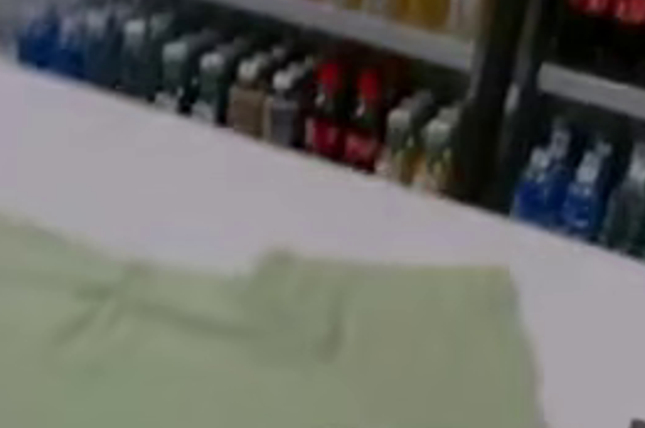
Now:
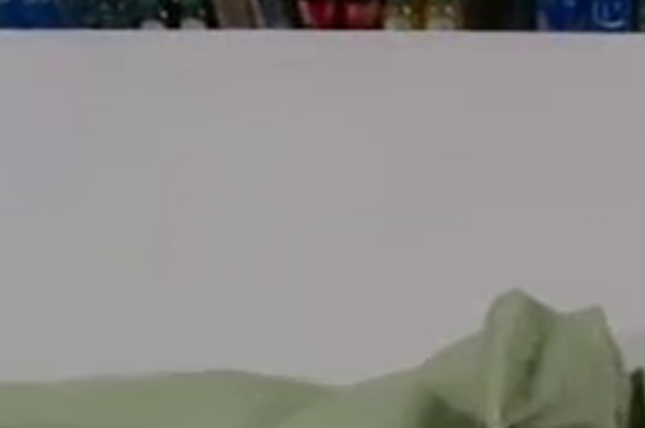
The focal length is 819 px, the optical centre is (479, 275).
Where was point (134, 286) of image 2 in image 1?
[117, 338]
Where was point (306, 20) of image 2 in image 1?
[308, 140]
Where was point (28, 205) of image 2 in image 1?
[40, 240]
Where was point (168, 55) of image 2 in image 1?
[195, 147]
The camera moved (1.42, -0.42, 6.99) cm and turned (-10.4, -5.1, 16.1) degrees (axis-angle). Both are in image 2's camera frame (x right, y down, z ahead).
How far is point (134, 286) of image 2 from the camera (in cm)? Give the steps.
Match in image 1: (117, 338)
Lens distortion: small
Corrected for the turn = (117, 338) rotated by (10.4, 5.1, -16.1) degrees = (212, 275)
Disparity in x = 212 - 134 = 78 px
Pixels from centre = 212 - 479 = -267 px
Depth = (focal length · move right - pixels from centre · move ahead) / disparity = (819 · 1.42 - (-267) · 6.99) / 78 = (1162.98 - (-1866.33)) / 78 = 3029.31 / 78 = 38.8 cm
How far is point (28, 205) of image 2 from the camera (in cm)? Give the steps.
Match in image 1: (40, 240)
Lens distortion: small
Corrected for the turn = (40, 240) rotated by (10.4, 5.1, -16.1) degrees = (112, 206)
Disparity in x = 112 - 28 = 84 px
Pixels from centre = 112 - 479 = -367 px
Depth = (focal length · move right - pixels from centre · move ahead) / disparity = (819 · 1.42 - (-367) · 6.99) / 84 = (1162.98 - (-2565.33)) / 84 = 3728.31 / 84 = 44.4 cm
